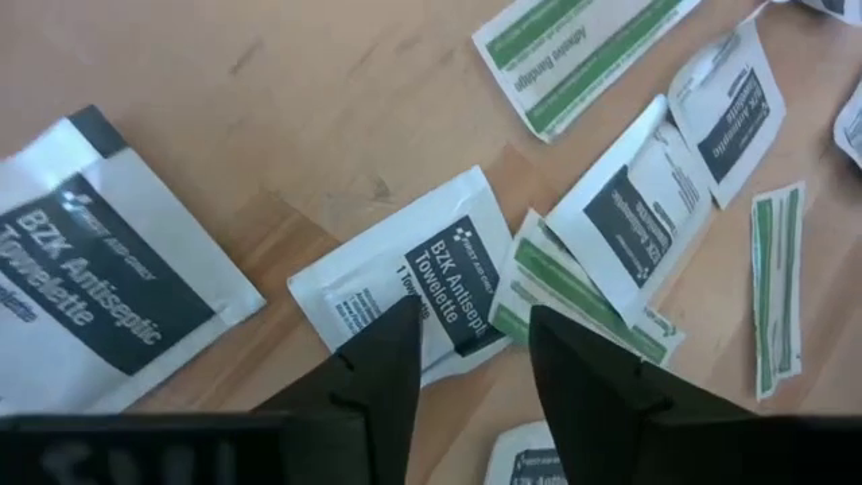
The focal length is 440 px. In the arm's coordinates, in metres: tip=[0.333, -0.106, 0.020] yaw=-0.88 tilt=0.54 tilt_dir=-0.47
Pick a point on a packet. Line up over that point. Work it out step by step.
Packet: pixel (410, 270)
Going straight down, the gripper lands at: (456, 313)
Error right in the image ≈ -0.013 m
Error up in the image ≈ 0.014 m
Image right, in the arm's axes = (cos(yaw), sin(yaw)) = (cos(-0.88), sin(-0.88)) = (0.637, -0.771)
Image up, in the arm's axes = (-sin(yaw), cos(yaw)) = (0.771, 0.637)
Move = error right · image right + error up · image up = -0.013 · (0.637, -0.771) + 0.014 · (0.771, 0.637) = (0.003, 0.019) m
Goal = tip + move = (0.333, -0.106) + (0.003, 0.019) = (0.336, -0.087) m
Distance to move = √(0.003² + 0.019²) = 0.019 m
Lined up to begin with (within 0.02 m)? 0.019 < 0.02, so yes
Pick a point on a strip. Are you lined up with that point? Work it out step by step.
Strip: pixel (566, 49)
Going straight down, the gripper lands at: (456, 313)
Error right in the image ≈ 0.032 m
Error up in the image ≈ 0.071 m
Image right, in the arm's axes = (cos(yaw), sin(yaw)) = (cos(-0.88), sin(-0.88)) = (0.637, -0.771)
Image up, in the arm's axes = (-sin(yaw), cos(yaw)) = (0.771, 0.637)
Move = error right · image right + error up · image up = 0.032 · (0.637, -0.771) + 0.071 · (0.771, 0.637) = (0.075, 0.021) m
Goal = tip + move = (0.333, -0.106) + (0.075, 0.021) = (0.408, -0.085) m
Distance to move = √(0.075² + 0.021²) = 0.078 m
Lined up (within 0.02 m)? 0.078 ≥ 0.02, so no
